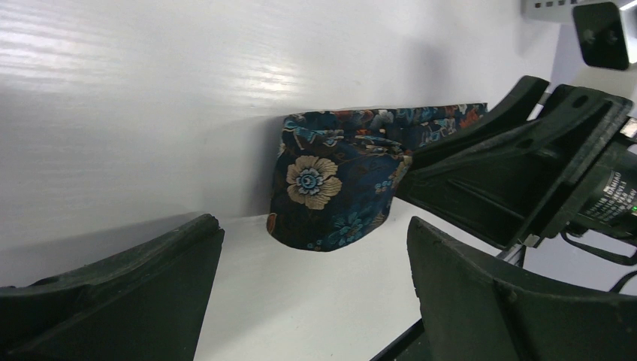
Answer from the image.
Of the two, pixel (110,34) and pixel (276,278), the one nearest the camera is pixel (110,34).
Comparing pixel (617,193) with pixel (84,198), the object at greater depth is pixel (617,193).
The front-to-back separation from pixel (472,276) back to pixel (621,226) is 12 cm.
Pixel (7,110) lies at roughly 10 cm from the camera.
